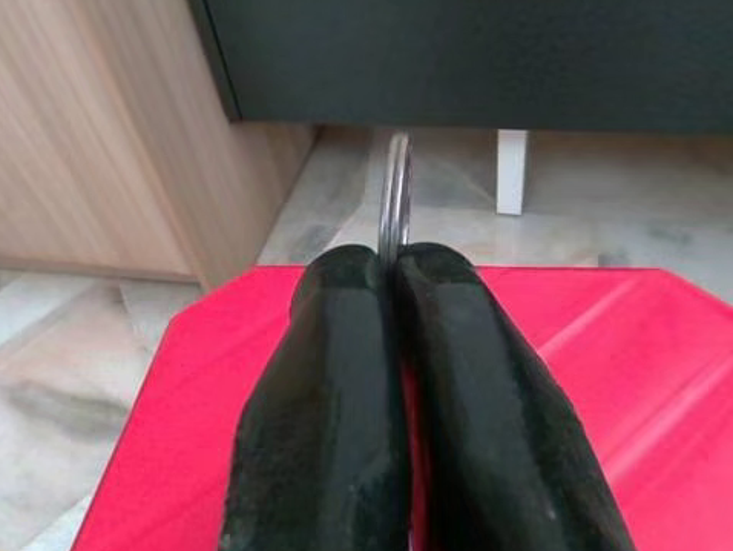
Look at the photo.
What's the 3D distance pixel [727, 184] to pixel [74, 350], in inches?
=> Close to 38.7 inches.
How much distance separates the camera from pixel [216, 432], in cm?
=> Maybe 24.2 centimeters.
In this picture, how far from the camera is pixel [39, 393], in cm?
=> I'd estimate 83.0 centimeters.
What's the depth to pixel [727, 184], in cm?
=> Around 92.3 centimeters.
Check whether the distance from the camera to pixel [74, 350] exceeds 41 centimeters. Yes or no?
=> yes
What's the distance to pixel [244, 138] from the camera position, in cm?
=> 86.2 centimeters, roughly.
